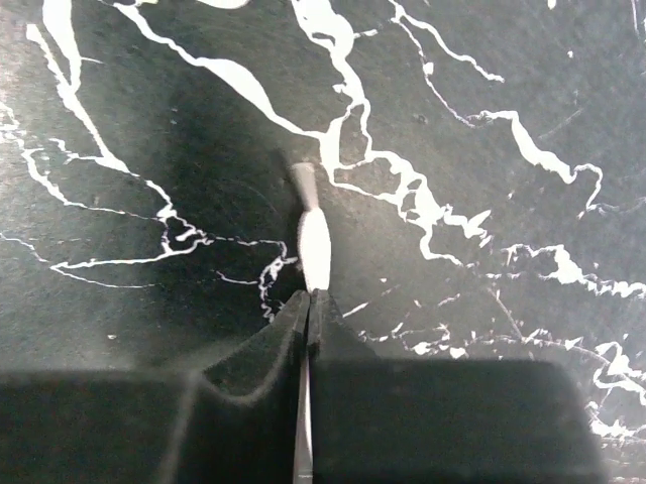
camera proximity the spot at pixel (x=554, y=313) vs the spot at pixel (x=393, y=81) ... The spot at pixel (x=393, y=81)
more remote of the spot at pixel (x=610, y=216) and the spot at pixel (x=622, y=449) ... The spot at pixel (x=622, y=449)
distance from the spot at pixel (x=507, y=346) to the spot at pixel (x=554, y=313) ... 31 mm
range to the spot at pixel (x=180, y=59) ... 111 mm
